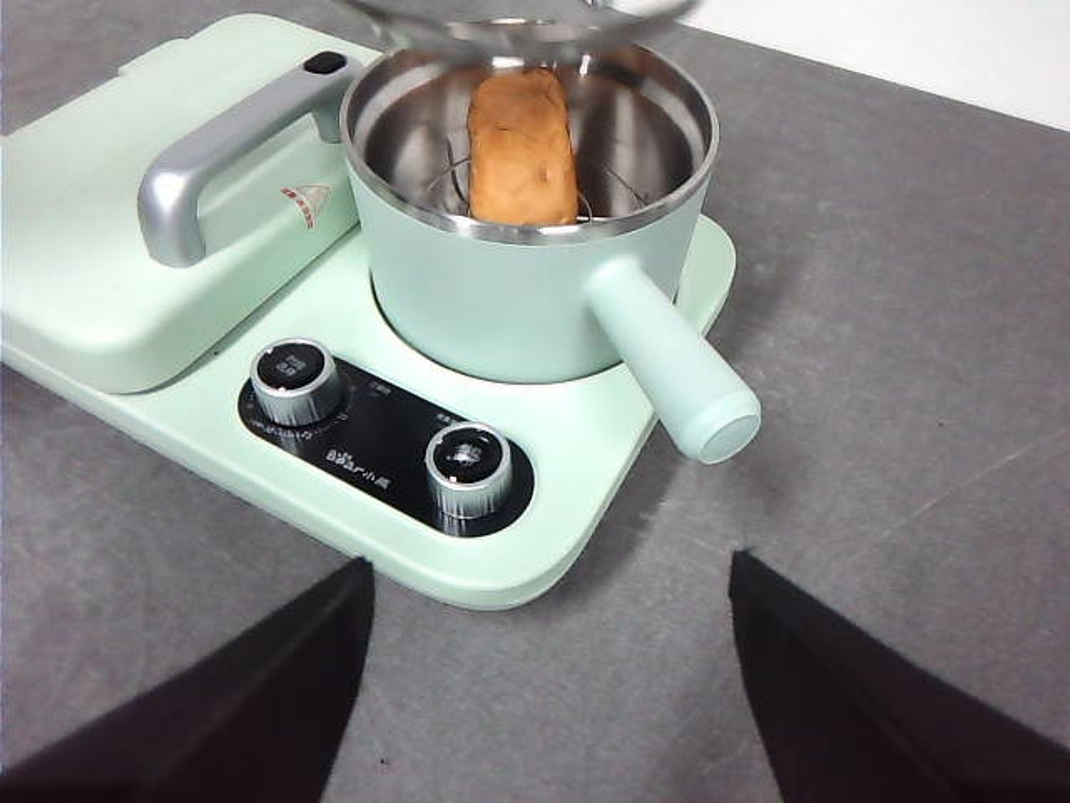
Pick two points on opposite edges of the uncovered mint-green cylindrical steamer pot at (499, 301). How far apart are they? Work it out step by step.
True size ≈ 14.1 cm
Edge pixels: (373, 283), (690, 236)
Size in pixels = √((690 - 373)² + (283 - 236)²) = 320 px
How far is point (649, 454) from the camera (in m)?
0.385
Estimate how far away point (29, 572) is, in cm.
32.9
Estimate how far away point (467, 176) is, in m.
0.373
